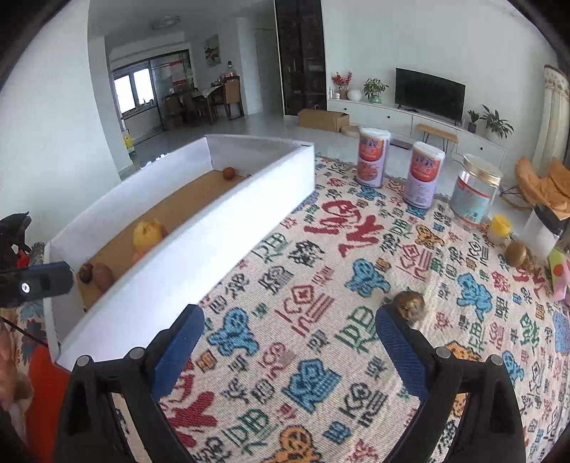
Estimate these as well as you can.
- Depth-wise, which is further back, the glossy pale tile floor at column 249, row 124 or the dark television at column 429, row 93?
A. the dark television
B. the glossy pale tile floor
- B. the glossy pale tile floor
- Which is at a greater distance from the camera, the spot at column 203, row 188 or the long white cabinet at column 392, row 116?
A. the long white cabinet at column 392, row 116
B. the spot at column 203, row 188
- A. the long white cabinet at column 392, row 116
- Work out how far the spot at column 368, row 284 is from the camera's viewpoint.
A. 0.26 m
B. 0.15 m
C. 0.05 m
D. 0.08 m
- A. 0.26 m
- please estimate depth for the spot at column 383, row 76
A. 0.56 m
B. 0.31 m
C. 1.04 m
D. 1.92 m
- D. 1.92 m
- Which has more distance from the camera: the spot at column 224, row 210 or the spot at column 335, row 394?
A. the spot at column 224, row 210
B. the spot at column 335, row 394
- A. the spot at column 224, row 210
